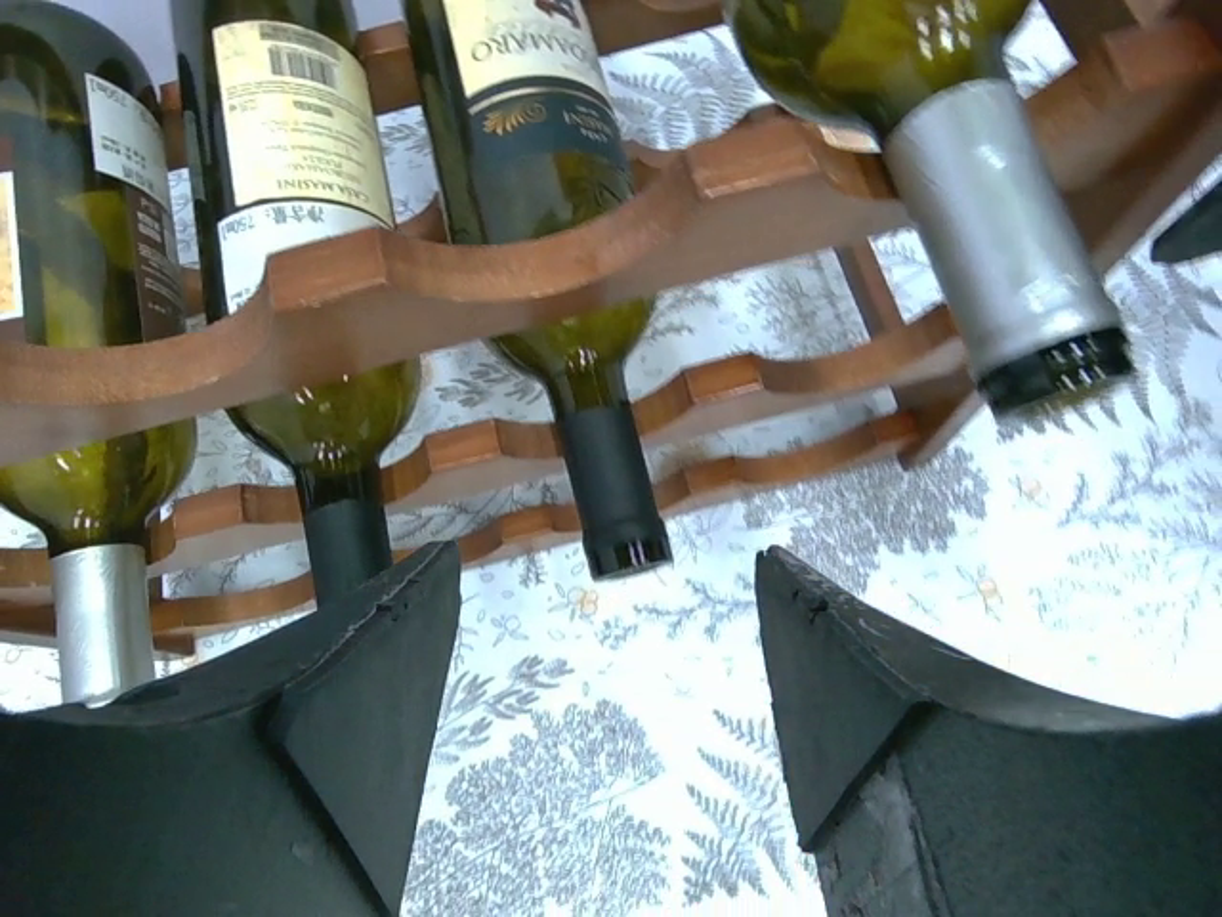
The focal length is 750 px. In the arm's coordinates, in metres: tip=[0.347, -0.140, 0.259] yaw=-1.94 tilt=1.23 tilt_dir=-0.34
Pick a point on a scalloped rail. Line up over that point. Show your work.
Scalloped rail: at (363, 300)
Spot straight below the gripper: (652, 675)
Error right in the image ≈ -0.054 m
Error up in the image ≈ 0.059 m
Image right, in the arm's axes = (cos(yaw), sin(yaw)) = (cos(-1.94), sin(-1.94)) = (-0.361, -0.933)
Image up, in the arm's axes = (-sin(yaw), cos(yaw)) = (0.933, -0.361)
Move = error right × image right + error up × image up = -0.054 × (-0.361, -0.933) + 0.059 × (0.933, -0.361) = (0.075, 0.029) m
New position = tip + move = (0.347, -0.140) + (0.075, 0.029) = (0.422, -0.111) m
Distance to move = √(0.075² + 0.029²) = 0.080 m
Lined up before the move (within 0.02 m)? 0.080 ≥ 0.02, so no
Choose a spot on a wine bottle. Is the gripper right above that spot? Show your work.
Wine bottle: at (287, 163)
Spot straight below the gripper: (652, 675)
Error right in the image ≈ -0.121 m
Error up in the image ≈ 0.160 m
Image right, in the arm's axes = (cos(yaw), sin(yaw)) = (cos(-1.94), sin(-1.94)) = (-0.361, -0.933)
Image up, in the arm's axes = (-sin(yaw), cos(yaw)) = (0.933, -0.361)
Move = error right × image right + error up × image up = -0.121 × (-0.361, -0.933) + 0.160 × (0.933, -0.361) = (0.193, 0.055) m
New position = tip + move = (0.347, -0.140) + (0.193, 0.055) = (0.540, -0.085) m
Distance to move = √(0.193² + 0.055²) = 0.201 m
Lined up (within 0.02 m)? 0.201 ≥ 0.02, so no
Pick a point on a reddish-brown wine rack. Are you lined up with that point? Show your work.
Reddish-brown wine rack: at (1131, 123)
Spot straight below the gripper: (652, 675)
Error right in the image ≈ 0.123 m
Error up in the image ≈ 0.101 m
Image right, in the arm's axes = (cos(yaw), sin(yaw)) = (cos(-1.94), sin(-1.94)) = (-0.361, -0.933)
Image up, in the arm's axes = (-sin(yaw), cos(yaw)) = (0.933, -0.361)
Move = error right × image right + error up × image up = 0.123 × (-0.361, -0.933) + 0.101 × (0.933, -0.361) = (0.050, -0.151) m
New position = tip + move = (0.347, -0.140) + (0.050, -0.151) = (0.397, -0.291) m
Distance to move = √(0.050² + (-0.151)²) = 0.159 m
Lined up (within 0.02 m)? 0.159 ≥ 0.02, so no
